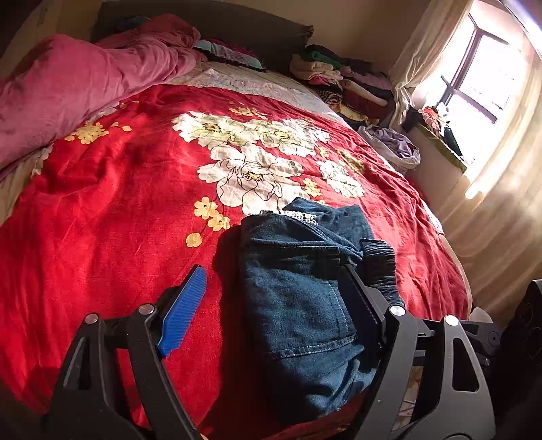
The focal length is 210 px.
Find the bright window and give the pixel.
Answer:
(481,74)

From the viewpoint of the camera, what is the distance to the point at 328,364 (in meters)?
0.123

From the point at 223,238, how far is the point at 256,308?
84 millimetres

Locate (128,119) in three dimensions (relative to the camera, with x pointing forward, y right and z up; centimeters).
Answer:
(29.4, -26.6, 18.1)

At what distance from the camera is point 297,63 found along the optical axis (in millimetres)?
1546

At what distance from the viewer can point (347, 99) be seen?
59.76 inches

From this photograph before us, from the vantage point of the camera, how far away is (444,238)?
466 millimetres

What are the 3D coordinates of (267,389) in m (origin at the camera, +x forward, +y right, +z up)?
(0.127, -0.003, -0.142)

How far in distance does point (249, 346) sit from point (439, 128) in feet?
7.683

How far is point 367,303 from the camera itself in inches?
3.30

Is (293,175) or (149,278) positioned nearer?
(149,278)

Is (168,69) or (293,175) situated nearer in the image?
(293,175)

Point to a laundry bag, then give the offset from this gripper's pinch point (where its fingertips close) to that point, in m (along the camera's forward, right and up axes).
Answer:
(396, 146), offset (1.266, 1.016, 0.597)

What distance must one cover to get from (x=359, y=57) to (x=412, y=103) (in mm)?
726

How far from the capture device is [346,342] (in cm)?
14.0

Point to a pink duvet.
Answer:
[78,91]

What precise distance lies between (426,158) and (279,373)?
196.5 centimetres

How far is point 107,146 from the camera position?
0.736 feet

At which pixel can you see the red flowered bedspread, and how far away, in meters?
(119, 210), 0.183 meters

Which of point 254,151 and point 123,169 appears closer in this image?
point 123,169

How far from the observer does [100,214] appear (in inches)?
6.68
